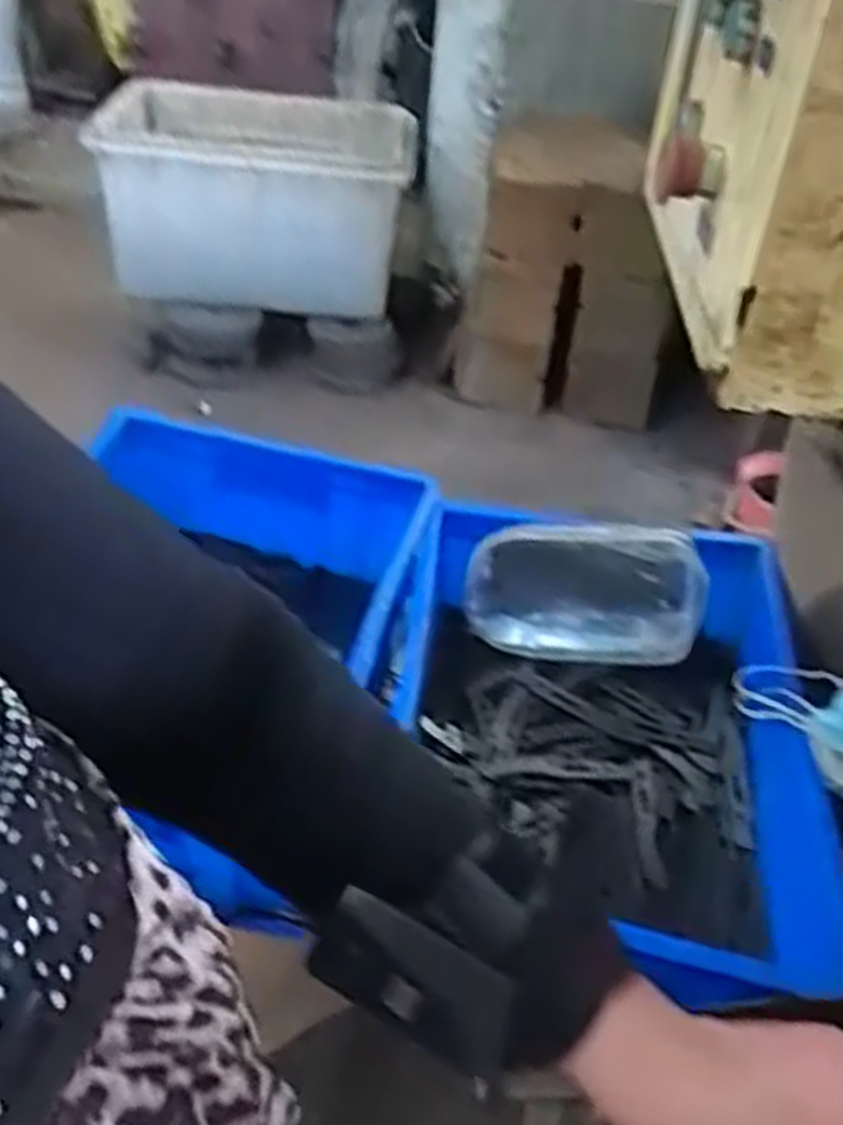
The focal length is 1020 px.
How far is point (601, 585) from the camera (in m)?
0.850
